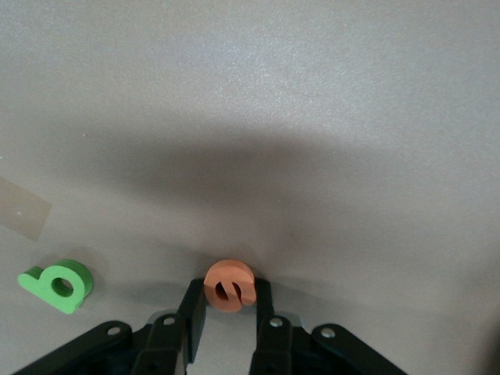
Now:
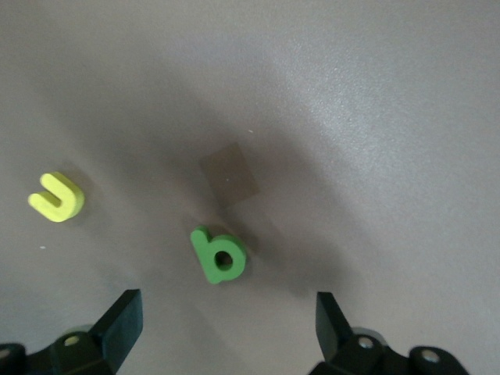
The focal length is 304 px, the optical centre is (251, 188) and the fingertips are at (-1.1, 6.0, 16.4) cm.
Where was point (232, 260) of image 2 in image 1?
[68, 282]
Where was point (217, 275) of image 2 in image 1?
[67, 303]
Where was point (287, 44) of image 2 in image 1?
out of view
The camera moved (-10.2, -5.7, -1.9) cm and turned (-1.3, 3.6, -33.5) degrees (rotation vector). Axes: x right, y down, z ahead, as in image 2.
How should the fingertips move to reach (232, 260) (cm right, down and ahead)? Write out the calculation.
Match in image 1: (68, 282)
Lens distortion: small
With the camera's turn undone = (68, 282) rotated by (1.3, -3.6, 33.5) degrees = (21, 152)
Disparity in x = 21 − 232 = -211 px
Pixels from centre = 21 − 251 = -230 px
Depth = (focal length × move right − pixels from centre × move ahead) ÷ disparity = (304 × (-10.2) − (-230) × (-1.9)) ÷ (-211) = (-3100.8 − 437) ÷ (-211) = -3537.8 ÷ (-211) = 16.8 cm
Right of the camera = (x − centre x) × depth ÷ focal length = (232 − 251) × 16.8 ÷ 304 = -1.1 cm
Down from the camera = (y − centre y) × depth ÷ focal length = (260 − 188) × 16.8 ÷ 304 = 4.0 cm
From the fingertips = (right, down, depth) − fingertips = (-1.1, 4.0, 16.8) − (-1.1, 6.0, 16.4) = (0.0, -2.0, 0.4) cm
Would closing now pinch that exact spot? no
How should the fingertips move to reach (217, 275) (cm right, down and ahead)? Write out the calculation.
Match in image 1: (67, 303)
Lens distortion: small
With the camera's turn undone = (67, 303) rotated by (1.3, -3.6, 33.5) degrees = (8, 170)
Disparity in x = 8 − 217 = -209 px
Pixels from centre = 8 − 251 = -243 px
Depth = (focal length × move right − pixels from centre × move ahead) ÷ disparity = (304 × (-10.2) − (-243) × (-1.9)) ÷ (-209) = (-3100.8 − 461.7) ÷ (-209) = -3562.5 ÷ (-209) = 17.0 cm
Right of the camera = (x − centre x) × depth ÷ focal length = (217 − 251) × 17.0 ÷ 304 = -1.9 cm
Down from the camera = (y − centre y) × depth ÷ focal length = (275 − 188) × 17.0 ÷ 304 = 4.9 cm
From the fingertips = (right, down, depth) − fingertips = (-1.9, 4.9, 17.0) − (-1.1, 6.0, 16.4) = (-0.8, -1.1, 0.6) cm
Would closing now pinch that exact spot? maybe
